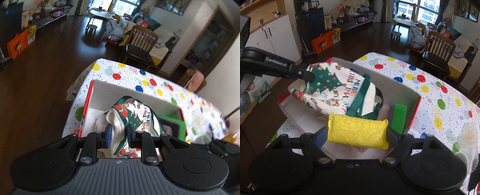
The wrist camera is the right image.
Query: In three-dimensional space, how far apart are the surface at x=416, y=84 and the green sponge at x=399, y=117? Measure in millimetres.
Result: about 278 millimetres
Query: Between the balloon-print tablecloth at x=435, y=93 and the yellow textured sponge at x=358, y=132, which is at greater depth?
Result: the balloon-print tablecloth
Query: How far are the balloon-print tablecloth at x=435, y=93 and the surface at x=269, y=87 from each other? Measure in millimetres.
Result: about 1911 millimetres
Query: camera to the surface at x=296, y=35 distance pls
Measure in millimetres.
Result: about 1625 millimetres
